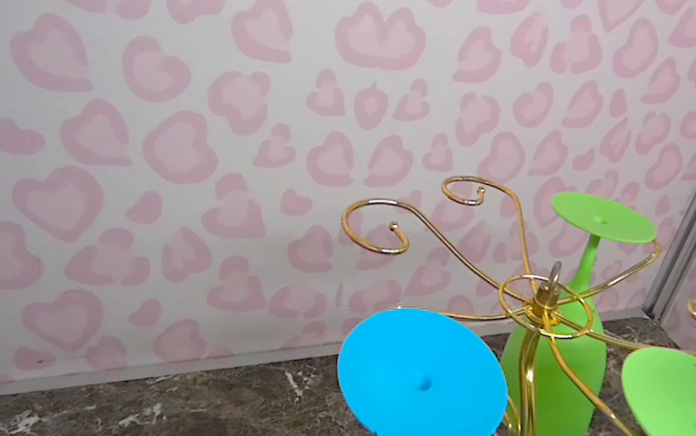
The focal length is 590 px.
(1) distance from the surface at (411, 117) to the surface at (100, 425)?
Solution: Around 44.6cm
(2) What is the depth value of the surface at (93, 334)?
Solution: Around 68.4cm
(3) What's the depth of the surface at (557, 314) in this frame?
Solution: Around 33.5cm
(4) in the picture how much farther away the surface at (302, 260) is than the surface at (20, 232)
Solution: Around 11.6cm
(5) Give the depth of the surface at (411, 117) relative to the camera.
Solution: Around 68.3cm
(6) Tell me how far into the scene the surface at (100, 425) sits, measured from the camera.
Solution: Around 62.1cm
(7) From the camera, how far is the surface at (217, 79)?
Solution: Around 59.8cm
